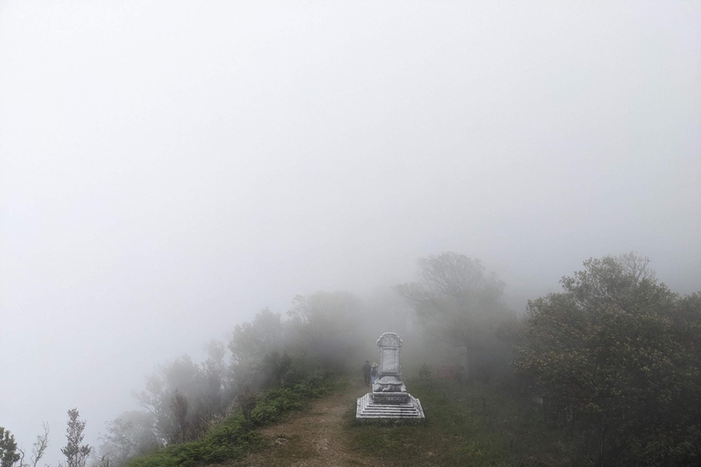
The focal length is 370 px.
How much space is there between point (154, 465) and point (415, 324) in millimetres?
27688

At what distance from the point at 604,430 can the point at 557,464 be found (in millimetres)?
1712

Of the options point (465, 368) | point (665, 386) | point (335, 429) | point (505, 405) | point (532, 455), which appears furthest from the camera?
point (465, 368)

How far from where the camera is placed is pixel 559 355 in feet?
39.3

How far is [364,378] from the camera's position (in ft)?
76.1

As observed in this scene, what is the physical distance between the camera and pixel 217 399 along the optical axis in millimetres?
26297

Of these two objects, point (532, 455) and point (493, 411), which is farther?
point (493, 411)

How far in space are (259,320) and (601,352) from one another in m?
26.5

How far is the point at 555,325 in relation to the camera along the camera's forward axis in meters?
13.8

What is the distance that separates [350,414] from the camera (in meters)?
15.9

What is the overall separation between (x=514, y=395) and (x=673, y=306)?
9.52 metres

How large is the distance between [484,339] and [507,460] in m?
12.9

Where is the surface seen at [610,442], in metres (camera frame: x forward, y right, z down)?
(10.74, 7.62, 6.14)

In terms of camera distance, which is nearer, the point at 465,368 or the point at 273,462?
the point at 273,462

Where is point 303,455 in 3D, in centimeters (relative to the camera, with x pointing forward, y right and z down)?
(1164, -149, 706)

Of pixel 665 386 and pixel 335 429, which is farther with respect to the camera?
pixel 335 429

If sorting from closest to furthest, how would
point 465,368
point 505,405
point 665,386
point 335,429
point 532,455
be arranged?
point 665,386
point 532,455
point 335,429
point 505,405
point 465,368

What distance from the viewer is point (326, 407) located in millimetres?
17625

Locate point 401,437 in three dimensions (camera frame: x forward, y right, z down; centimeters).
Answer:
(1322, 183, 736)

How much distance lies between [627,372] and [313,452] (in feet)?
31.7

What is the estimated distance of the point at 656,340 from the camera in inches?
417

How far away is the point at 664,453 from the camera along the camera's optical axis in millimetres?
8859

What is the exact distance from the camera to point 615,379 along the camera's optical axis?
1028 cm
